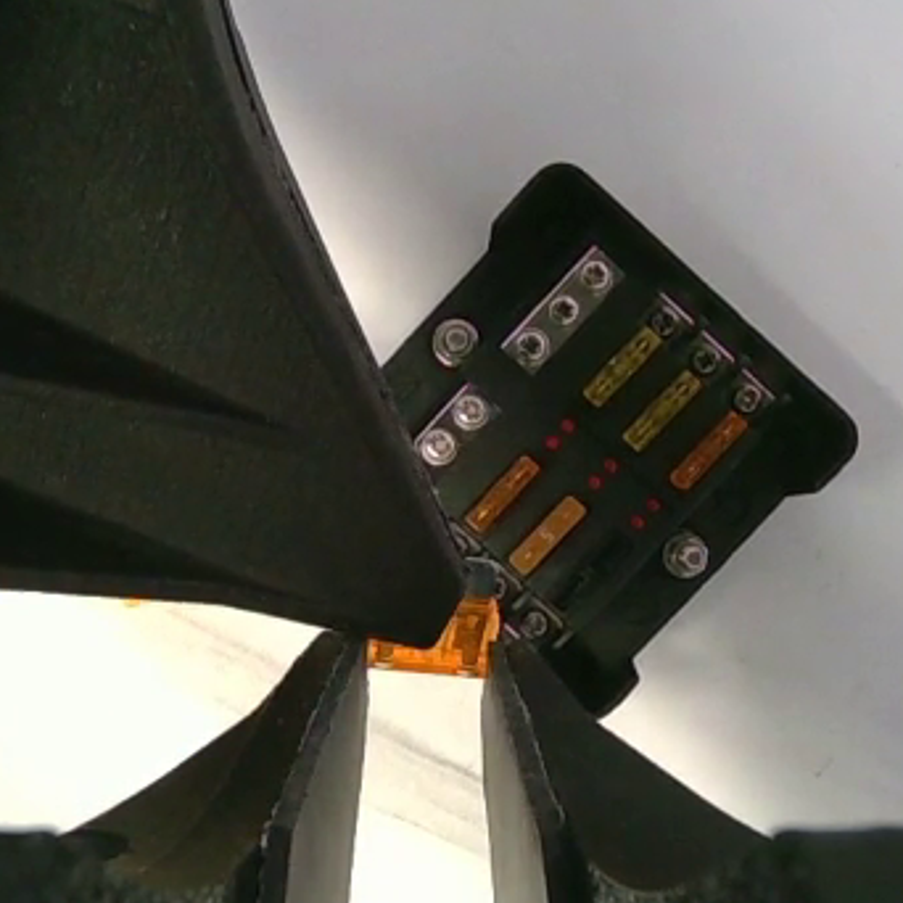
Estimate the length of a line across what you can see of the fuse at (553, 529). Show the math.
Real size ≈ 1.9 cm
Opposite edges: (515, 568), (580, 502)
Apparent size = √((580 − 515)² + (568 − 502)²) = 93 px
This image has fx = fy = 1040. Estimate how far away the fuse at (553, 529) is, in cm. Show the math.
Depth = focal length × real size / apparent size = 1040 × 1.9 / 93 = 21.2 cm
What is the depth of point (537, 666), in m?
0.127
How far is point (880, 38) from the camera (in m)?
0.239
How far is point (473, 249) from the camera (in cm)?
24.6
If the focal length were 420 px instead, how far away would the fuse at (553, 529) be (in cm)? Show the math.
Depth = focal length × real size / apparent size = 420 × 1.9 / 93 = 8.6 cm
